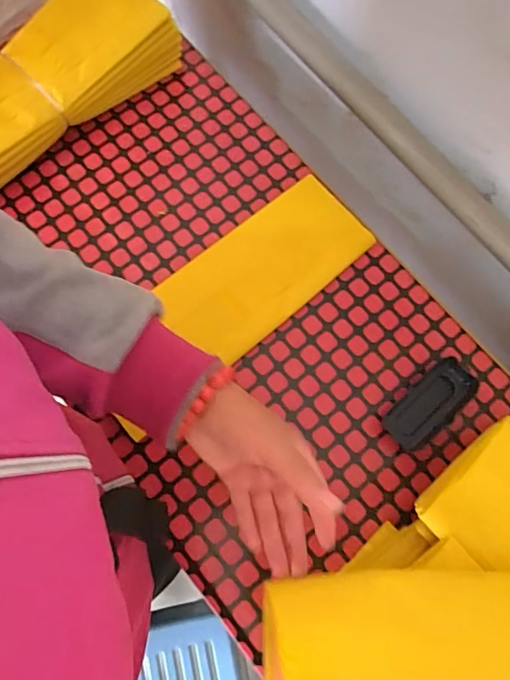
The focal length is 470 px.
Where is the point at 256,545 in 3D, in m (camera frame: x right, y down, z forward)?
(0.001, 0.158, 0.363)

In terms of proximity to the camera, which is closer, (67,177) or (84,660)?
(84,660)

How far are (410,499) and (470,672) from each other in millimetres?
217

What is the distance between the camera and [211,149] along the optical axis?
60.1cm

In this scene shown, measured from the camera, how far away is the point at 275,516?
359 millimetres

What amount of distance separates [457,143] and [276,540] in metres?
0.487

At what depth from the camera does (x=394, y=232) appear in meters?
0.759

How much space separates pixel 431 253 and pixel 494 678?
1.794 feet

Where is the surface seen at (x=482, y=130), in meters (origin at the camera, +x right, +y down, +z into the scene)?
(0.250, -0.230, 0.517)

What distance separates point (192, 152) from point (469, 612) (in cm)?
55.4

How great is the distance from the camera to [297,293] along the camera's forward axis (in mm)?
548

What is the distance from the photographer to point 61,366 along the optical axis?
32.0 centimetres

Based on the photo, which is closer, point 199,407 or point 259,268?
point 199,407

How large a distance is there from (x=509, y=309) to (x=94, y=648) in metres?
0.658

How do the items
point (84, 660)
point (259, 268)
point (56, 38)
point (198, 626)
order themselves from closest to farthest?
point (84, 660), point (259, 268), point (56, 38), point (198, 626)

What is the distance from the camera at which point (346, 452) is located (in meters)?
0.509

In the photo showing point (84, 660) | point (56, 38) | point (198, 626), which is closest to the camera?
point (84, 660)

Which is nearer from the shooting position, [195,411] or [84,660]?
[84,660]

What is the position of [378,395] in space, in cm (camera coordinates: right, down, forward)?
(14.0, 6.2, 53.0)

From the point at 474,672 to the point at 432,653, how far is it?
2.8cm

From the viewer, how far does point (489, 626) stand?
0.303 m

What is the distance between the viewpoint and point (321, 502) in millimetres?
295

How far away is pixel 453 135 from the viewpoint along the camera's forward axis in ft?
1.816
